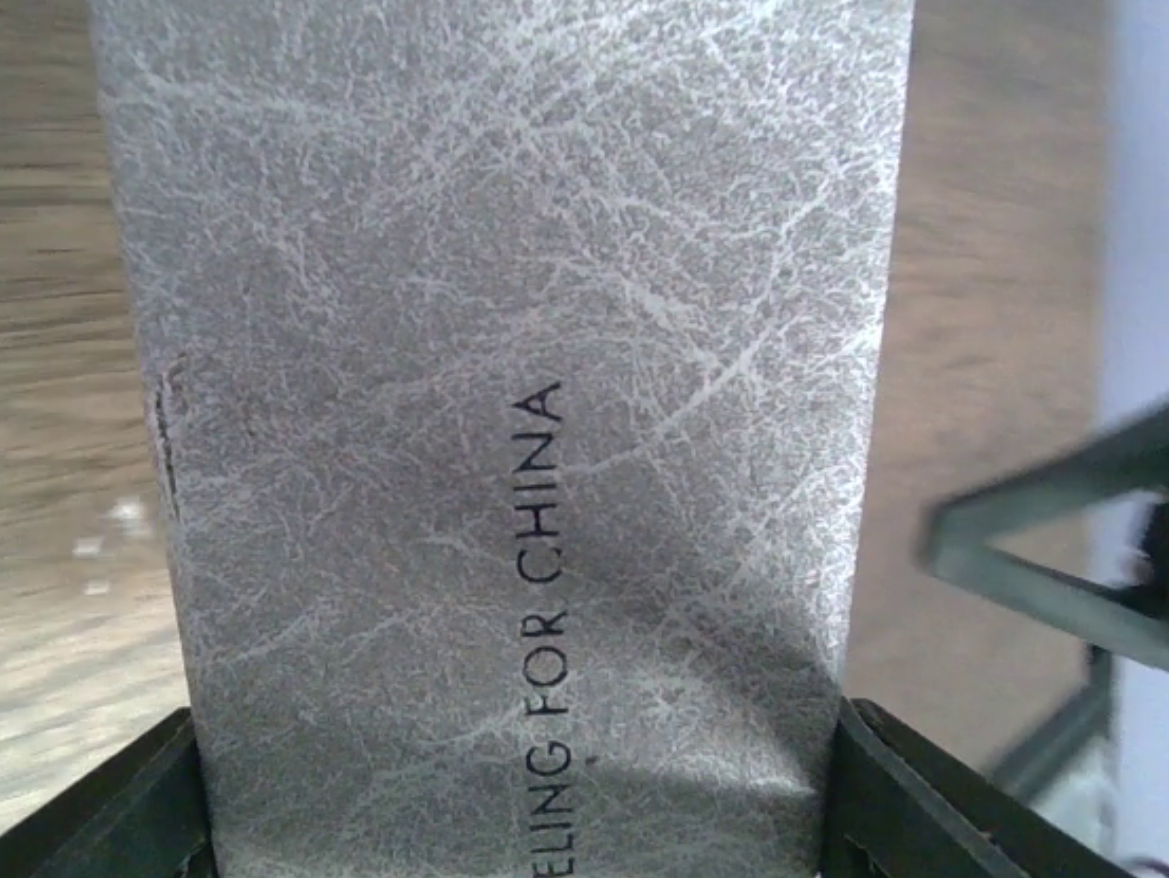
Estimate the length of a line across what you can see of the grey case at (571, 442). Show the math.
Actual size: about 6.3 cm
Edge pixels: (155, 442), (865, 442)
Size in pixels = 865 - 155 = 710 px
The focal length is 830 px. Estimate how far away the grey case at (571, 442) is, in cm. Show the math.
Depth = focal length * actual size / size in pixels = 830 * 6.3 / 710 = 7.4 cm
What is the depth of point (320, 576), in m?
0.075
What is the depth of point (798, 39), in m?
0.065
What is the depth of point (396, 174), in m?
0.066
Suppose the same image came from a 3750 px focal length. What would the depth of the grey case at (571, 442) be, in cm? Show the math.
Depth = focal length * actual size / size in pixels = 3750 * 6.3 / 710 = 33.3 cm
